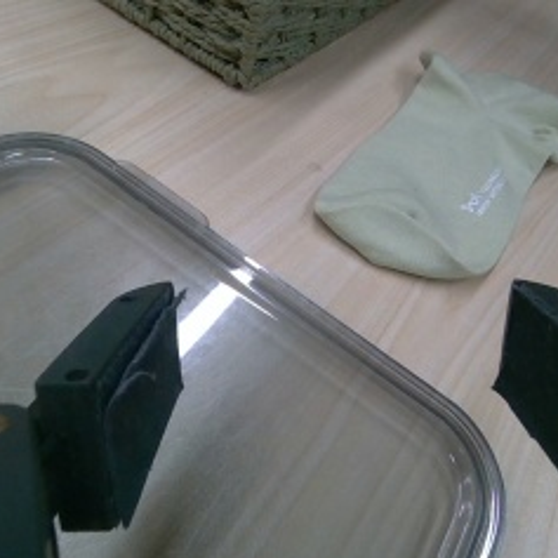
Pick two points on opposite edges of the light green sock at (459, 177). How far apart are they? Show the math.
Actual span ≈ 7.5 cm
Opposite edges: (386, 124), (516, 218)
Span in pixels = sqrt((516 - 386)^2 + (218 - 124)^2) = 160 px
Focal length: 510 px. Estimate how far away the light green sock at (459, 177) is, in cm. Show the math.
Distance = focal length * actual span / span in pixels = 510 * 7.5 / 160 = 23.9 cm
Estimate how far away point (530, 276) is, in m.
0.21
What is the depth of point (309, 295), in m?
0.18
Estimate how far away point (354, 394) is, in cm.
16.0
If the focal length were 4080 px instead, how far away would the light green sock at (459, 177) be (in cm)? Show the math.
Distance = focal length * actual span / span in pixels = 4080 * 7.5 / 160 = 191.2 cm
